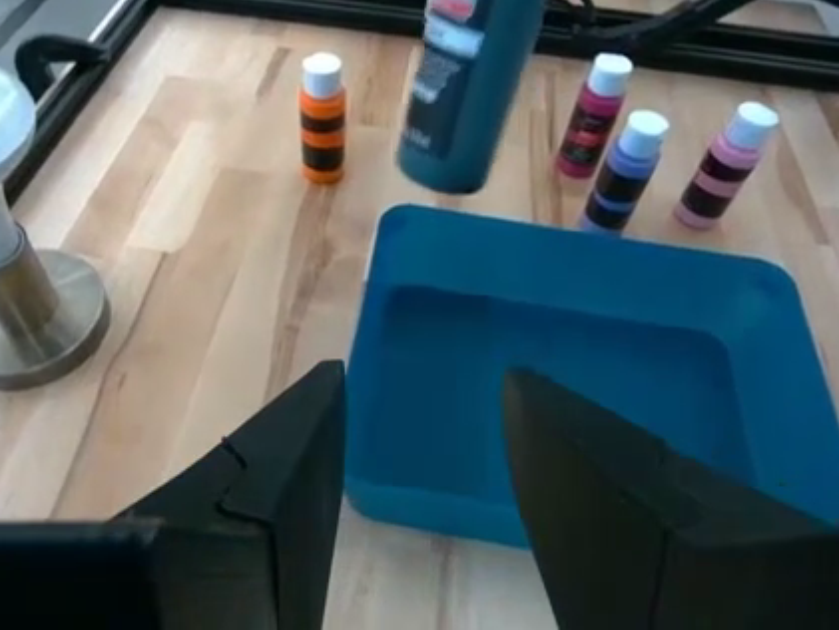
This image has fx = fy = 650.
Where is the grey-blue bottle left-right relative to the gripper fingers, and how far? (in centimetres)
right 3.8
If I'm looking through this camera, how far away is the grey-blue bottle? (in centimetres) Number only.
27.8
In the wrist-mounted camera's picture, how far above or below the tool's aim does the grey-blue bottle appear? (in centimetres)
up 5.6
